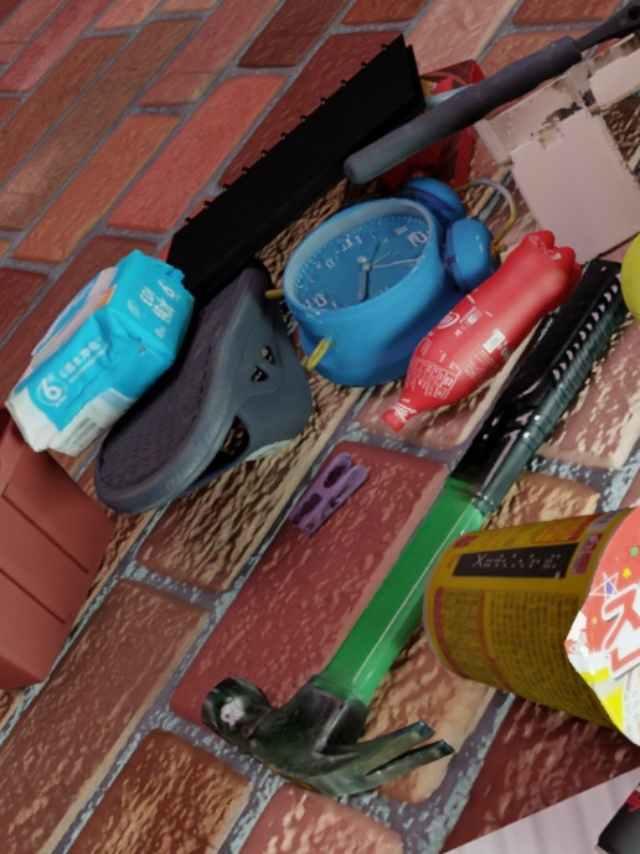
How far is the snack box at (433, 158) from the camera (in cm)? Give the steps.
Endpoints: (449, 65), (394, 193)
Real size ≈ 9.7 cm
Size in pixels = √((449 - 394)² + (193 - 65)²) = 139 px
Focal length ≈ 1350 px
Distance = focal length × real size / size in pixels = 1350 × 9.7 / 139 = 94.2 cm
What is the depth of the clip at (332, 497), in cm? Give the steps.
Endpoints: (352, 457), (298, 529)
Real size ≈ 5.1 cm
Size in pixels = √((352 - 298)² + (529 - 457)²) = 90 px
Distance = focal length × real size / size in pixels = 1350 × 5.1 / 90 = 76.5 cm
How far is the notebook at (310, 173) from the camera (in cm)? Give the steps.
Endpoints: (183, 273), (417, 66)
Real size ≈ 21.5 cm
Size in pixels = √((417 - 183)² + (273 - 66)²) = 312 px
Distance = focal length × real size / size in pixels = 1350 × 21.5 / 312 = 93.0 cm
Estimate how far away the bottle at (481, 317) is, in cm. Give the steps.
Endpoints: (565, 246), (390, 428)
Real size ≈ 14.2 cm
Size in pixels = √((565 - 390)² + (428 - 246)²) = 252 px
Distance = focal length × real size / size in pixels = 1350 × 14.2 / 252 = 76.1 cm
